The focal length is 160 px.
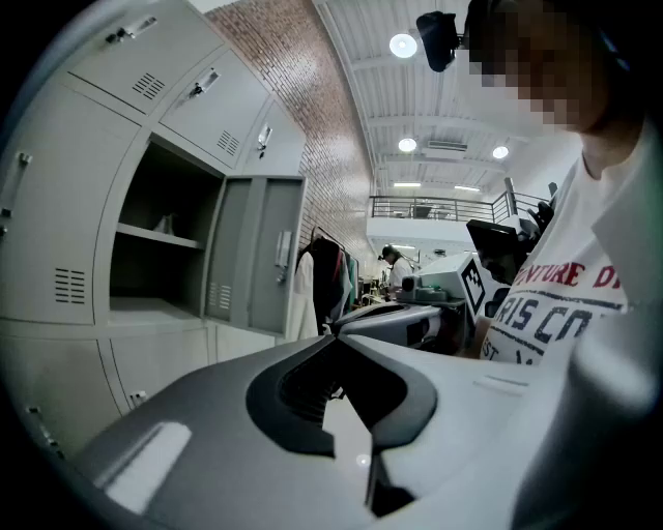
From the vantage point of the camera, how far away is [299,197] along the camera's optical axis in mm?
385

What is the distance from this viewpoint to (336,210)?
2.419 m

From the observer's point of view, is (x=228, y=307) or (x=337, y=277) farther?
(x=337, y=277)

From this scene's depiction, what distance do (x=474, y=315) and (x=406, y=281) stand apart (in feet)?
0.297

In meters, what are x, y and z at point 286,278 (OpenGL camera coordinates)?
(-0.112, -0.038, -0.370)

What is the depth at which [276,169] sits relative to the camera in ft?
1.889

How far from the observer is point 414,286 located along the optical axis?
0.178 meters

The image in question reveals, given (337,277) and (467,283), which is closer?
(467,283)

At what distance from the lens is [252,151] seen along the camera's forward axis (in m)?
0.447

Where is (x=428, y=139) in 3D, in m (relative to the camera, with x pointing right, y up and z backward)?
(2.958, 3.841, -3.608)

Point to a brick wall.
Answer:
(310, 114)

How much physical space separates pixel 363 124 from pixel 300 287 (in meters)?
4.969

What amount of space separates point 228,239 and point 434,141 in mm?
6043

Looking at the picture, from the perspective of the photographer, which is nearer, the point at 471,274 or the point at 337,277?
the point at 471,274

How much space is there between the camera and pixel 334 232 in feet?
7.966

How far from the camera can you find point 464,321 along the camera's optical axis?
0.394 ft

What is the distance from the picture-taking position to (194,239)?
1.272ft

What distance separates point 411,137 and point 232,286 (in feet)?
19.221
